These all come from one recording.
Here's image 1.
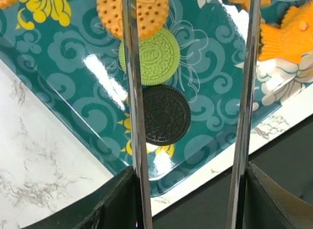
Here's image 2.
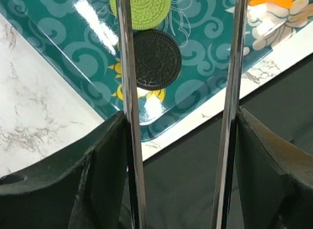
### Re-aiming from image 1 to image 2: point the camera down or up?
down

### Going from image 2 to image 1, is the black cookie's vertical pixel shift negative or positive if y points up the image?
negative

